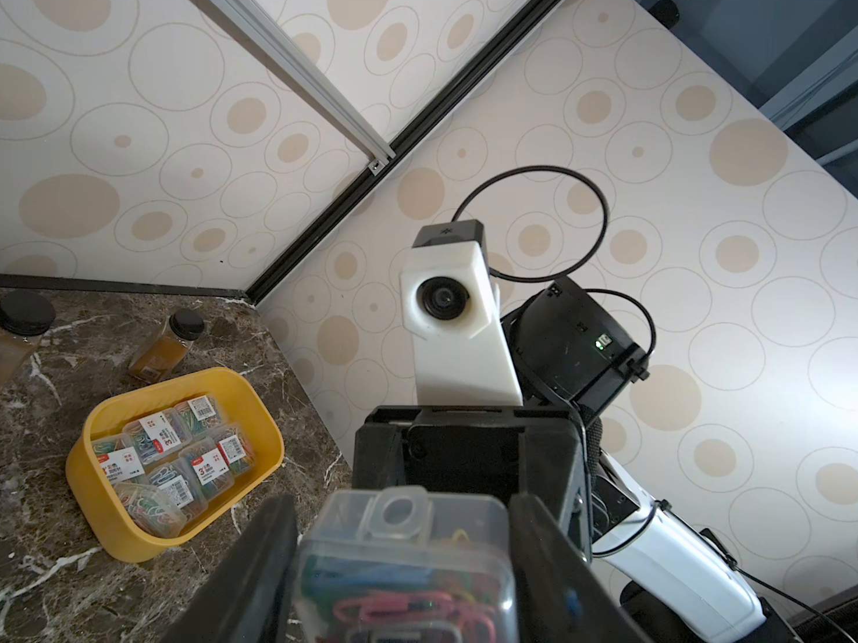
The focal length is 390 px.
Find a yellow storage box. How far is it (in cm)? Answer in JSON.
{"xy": [130, 545], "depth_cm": 37.6}
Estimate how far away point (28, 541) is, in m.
0.35
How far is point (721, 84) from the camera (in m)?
0.66
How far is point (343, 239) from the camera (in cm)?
88.8
